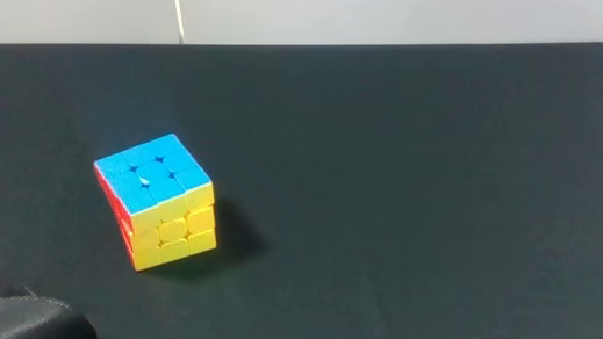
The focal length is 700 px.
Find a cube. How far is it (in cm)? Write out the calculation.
Position in the image: (157, 200)
Endpoints: (141, 145), (182, 257)
Apparent span = sqrt((182 - 141)^2 + (257 - 145)^2) = 119 px
Real span ≈ 7.8 cm
Distance = focal length * real span / apparent span = 700 * 7.8 / 119 = 45.9 cm
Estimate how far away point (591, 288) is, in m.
0.46
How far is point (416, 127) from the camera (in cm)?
58.0
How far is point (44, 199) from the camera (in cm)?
51.0
